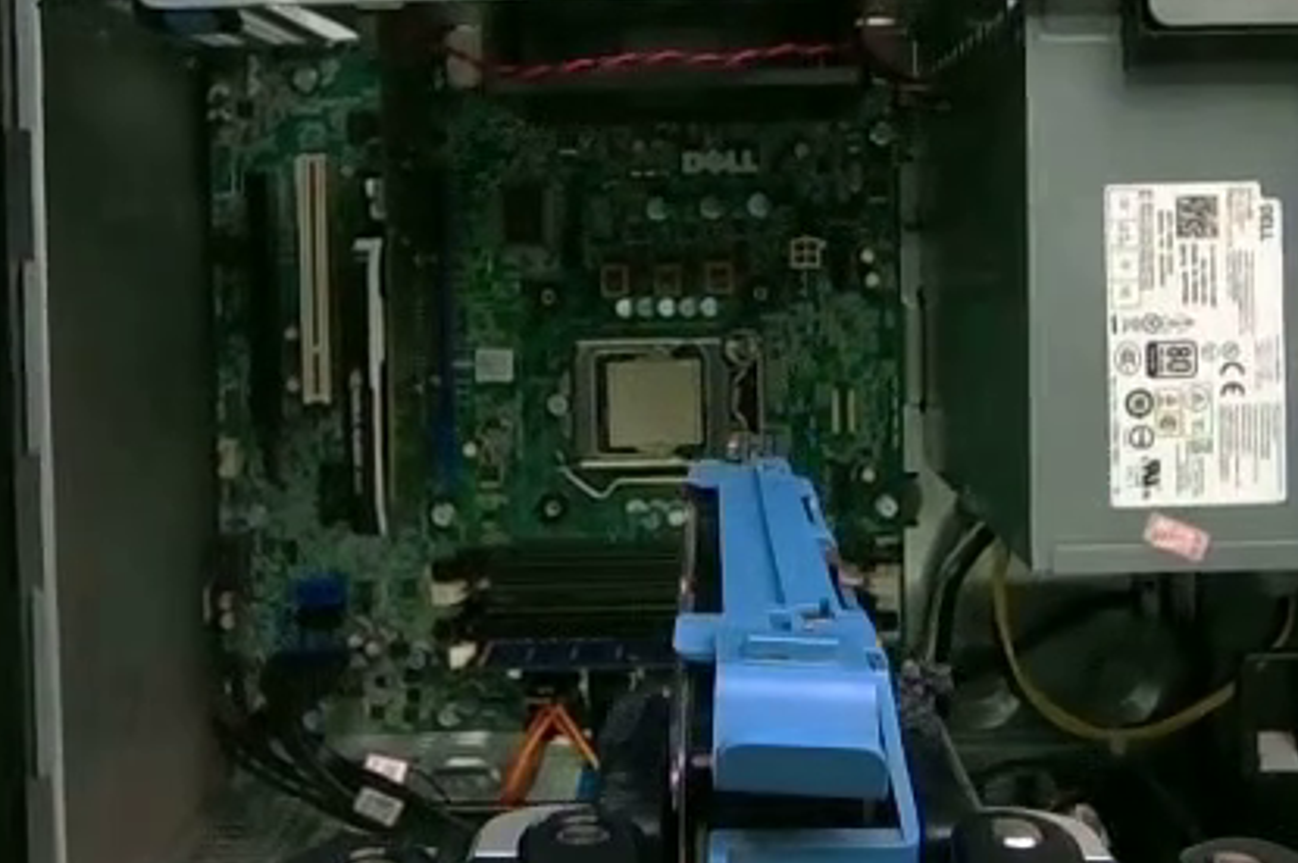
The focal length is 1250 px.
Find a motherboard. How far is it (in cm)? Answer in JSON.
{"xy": [501, 307], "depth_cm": 43.8}
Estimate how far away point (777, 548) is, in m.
0.198
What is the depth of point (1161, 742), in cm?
42.6
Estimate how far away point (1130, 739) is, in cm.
42.7
